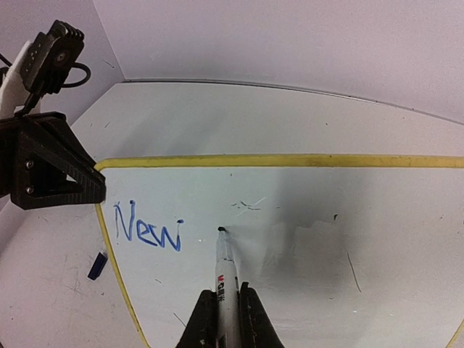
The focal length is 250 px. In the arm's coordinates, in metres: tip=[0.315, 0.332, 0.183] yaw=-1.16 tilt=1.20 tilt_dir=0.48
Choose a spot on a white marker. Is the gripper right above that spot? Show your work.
White marker: at (226, 270)
Spot straight below the gripper: (260, 338)
Gap right in the image: about -0.002 m
Gap up in the image: about 0.015 m
Image right, in the arm's axes = (cos(yaw), sin(yaw)) = (cos(-1.16), sin(-1.16)) = (0.399, -0.917)
Image up, in the arm's axes = (-sin(yaw), cos(yaw)) = (0.917, 0.399)
Move = gap right * image right + gap up * image up = -0.002 * (0.399, -0.917) + 0.015 * (0.917, 0.399) = (0.013, 0.008) m
New position = tip + move = (0.315, 0.332) + (0.013, 0.008) = (0.328, 0.340) m
Distance to move = sqrt(0.013^2 + 0.008^2) = 0.015 m
Lined up (within 0.02 m)? 0.015 < 0.02, so yes
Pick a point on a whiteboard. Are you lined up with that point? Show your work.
Whiteboard: at (350, 253)
Spot straight below the gripper: (260, 338)
Gap right in the image: about 0.064 m
Gap up in the image: about 0.028 m
Image right, in the arm's axes = (cos(yaw), sin(yaw)) = (cos(-1.16), sin(-1.16)) = (0.399, -0.917)
Image up, in the arm's axes = (-sin(yaw), cos(yaw)) = (0.917, 0.399)
Move = gap right * image right + gap up * image up = 0.064 * (0.399, -0.917) + 0.028 * (0.917, 0.399) = (0.051, -0.048) m
New position = tip + move = (0.315, 0.332) + (0.051, -0.048) = (0.366, 0.284) m
Distance to move = sqrt(0.051^2 + (-0.048)^2) = 0.070 m
Lined up (within 0.02 m)? 0.070 >= 0.02, so no
